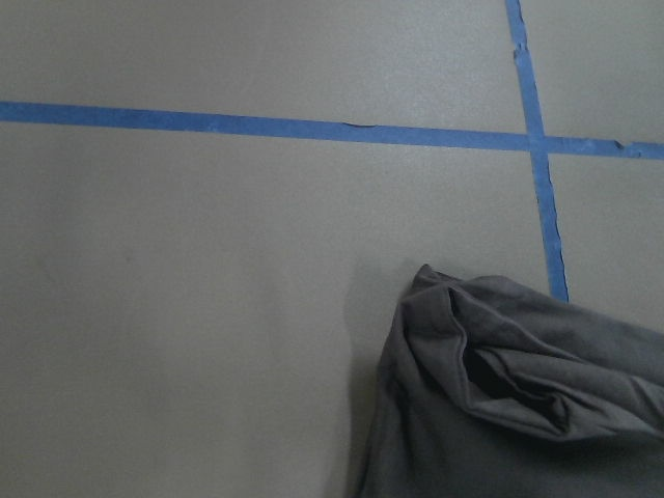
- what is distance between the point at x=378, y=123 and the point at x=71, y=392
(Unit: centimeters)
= 18.3
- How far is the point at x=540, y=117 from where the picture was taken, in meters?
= 0.260
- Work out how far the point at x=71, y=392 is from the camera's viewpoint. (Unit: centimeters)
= 19.1
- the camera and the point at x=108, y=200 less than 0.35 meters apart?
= Yes.
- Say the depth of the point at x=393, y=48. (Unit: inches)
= 10.2
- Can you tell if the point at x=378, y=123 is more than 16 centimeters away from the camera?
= Yes.
